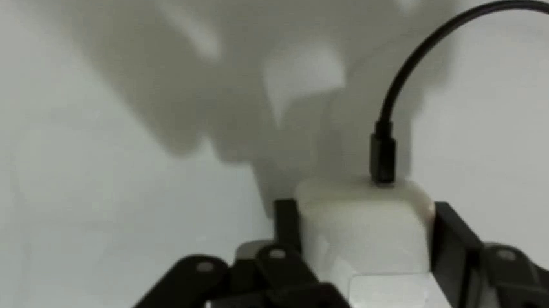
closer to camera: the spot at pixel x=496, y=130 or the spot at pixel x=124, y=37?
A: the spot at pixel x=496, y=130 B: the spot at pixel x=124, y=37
B

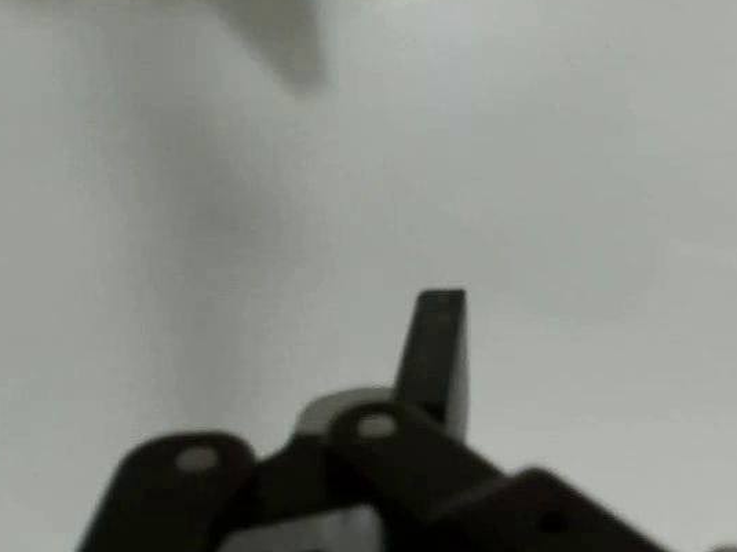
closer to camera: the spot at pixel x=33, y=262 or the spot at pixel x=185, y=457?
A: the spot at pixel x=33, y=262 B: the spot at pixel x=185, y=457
B

